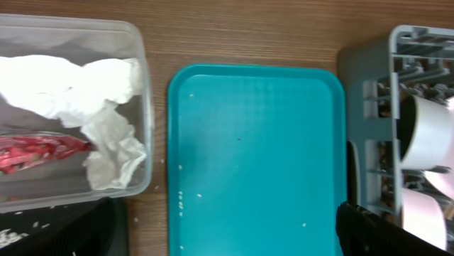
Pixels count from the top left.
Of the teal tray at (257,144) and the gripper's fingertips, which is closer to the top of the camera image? the teal tray at (257,144)
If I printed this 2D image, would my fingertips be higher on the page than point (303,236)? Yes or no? yes
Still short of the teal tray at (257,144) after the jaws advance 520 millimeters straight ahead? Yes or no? no
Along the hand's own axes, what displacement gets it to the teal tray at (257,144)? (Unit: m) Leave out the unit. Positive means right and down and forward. [+0.05, +0.12, +0.26]
